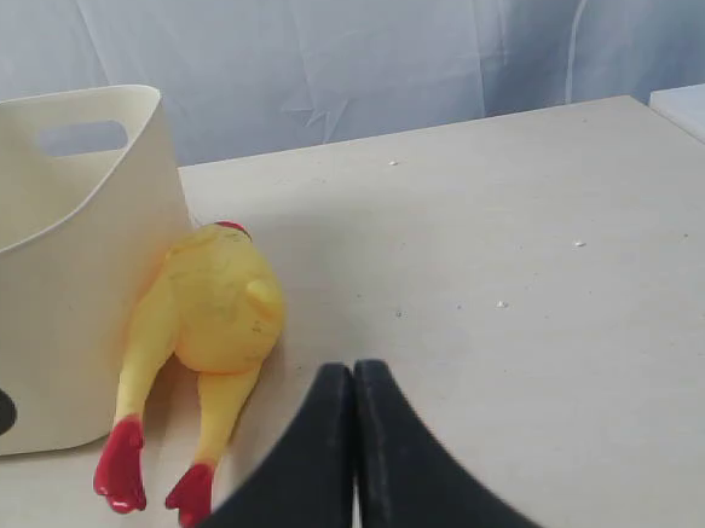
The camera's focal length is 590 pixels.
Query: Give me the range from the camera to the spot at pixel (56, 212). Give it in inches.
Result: around 21 inches
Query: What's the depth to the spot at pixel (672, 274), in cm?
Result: around 42 centimetres
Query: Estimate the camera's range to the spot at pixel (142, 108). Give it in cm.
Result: around 46 centimetres
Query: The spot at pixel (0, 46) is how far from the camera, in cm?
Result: around 73 centimetres
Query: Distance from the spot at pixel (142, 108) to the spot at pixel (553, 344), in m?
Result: around 0.35 metres
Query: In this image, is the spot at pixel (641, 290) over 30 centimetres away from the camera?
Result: yep
